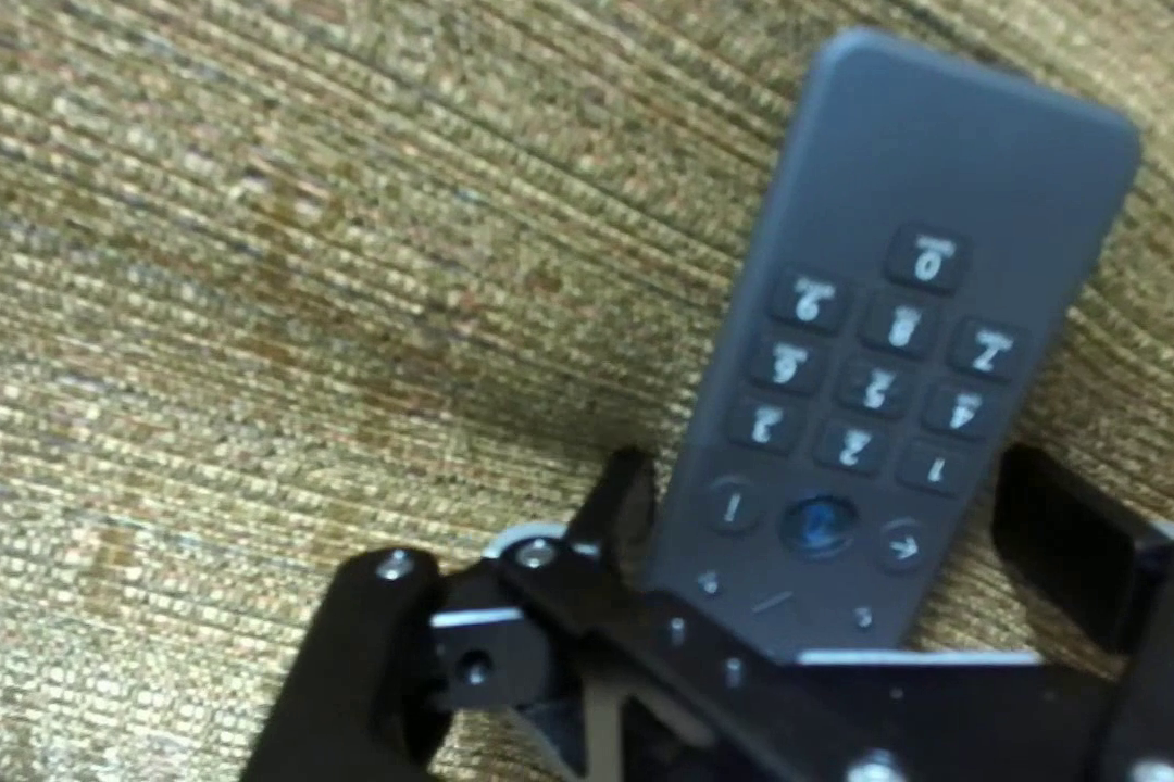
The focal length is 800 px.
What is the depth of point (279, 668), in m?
0.140
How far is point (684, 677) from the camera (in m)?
0.087
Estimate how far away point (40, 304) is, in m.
0.114
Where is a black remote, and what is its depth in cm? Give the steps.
Location: (890, 358)
Endpoints: (730, 306), (1015, 412)
Size in the image = sqrt((1015 - 730)^2 + (412 - 306)^2) = 304 px
True size ≈ 4.7 cm
Distance = focal length * true size / size in the image = 800 * 4.7 / 304 = 12.4 cm
